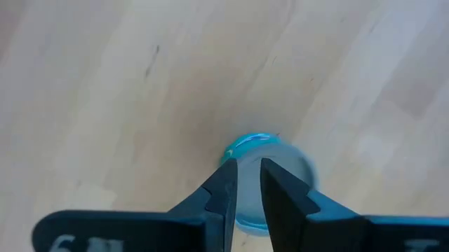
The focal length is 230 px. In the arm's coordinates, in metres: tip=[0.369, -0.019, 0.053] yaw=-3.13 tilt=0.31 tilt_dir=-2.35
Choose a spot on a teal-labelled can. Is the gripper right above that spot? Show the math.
Teal-labelled can: at (255, 146)
Where the gripper would land: (222, 144)
Offset right in the image: about 0.021 m
Offset up in the image: about -0.001 m
Image right, in the arm's axes = (cos(yaw), sin(yaw)) = (cos(-3.13), sin(-3.13)) = (-1.000, -0.012)
Image up, in the arm's axes = (-sin(yaw), cos(yaw)) = (0.012, -1.000)
Move = offset right * image right + offset up * image up = 0.021 * (-1.000, -0.012) + (-0.001) * (0.012, -1.000) = (-0.021, 0.001) m
New position = tip + move = (0.369, -0.019) + (-0.021, 0.001) = (0.348, -0.018) m
Distance to move = sqrt((-0.021)^2 + 0.001^2) = 0.021 m
Lined up (within 0.02 m)? 0.021 >= 0.02, so no
